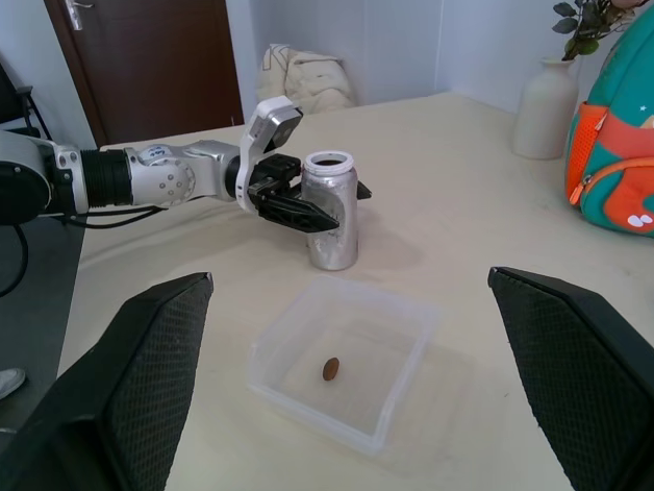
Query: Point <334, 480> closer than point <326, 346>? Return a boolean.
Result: true
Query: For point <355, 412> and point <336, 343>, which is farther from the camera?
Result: I'd go with point <336, 343>.
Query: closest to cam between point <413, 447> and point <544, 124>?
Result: That's point <413, 447>.
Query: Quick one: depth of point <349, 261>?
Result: 16.1 inches from the camera.
